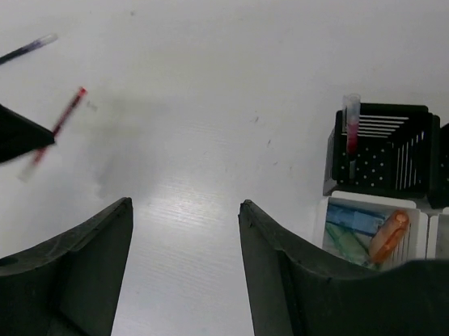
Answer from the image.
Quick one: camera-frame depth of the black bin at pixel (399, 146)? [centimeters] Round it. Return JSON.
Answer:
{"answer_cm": 36}
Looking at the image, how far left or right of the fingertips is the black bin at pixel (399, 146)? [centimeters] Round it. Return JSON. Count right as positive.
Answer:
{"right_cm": 23}
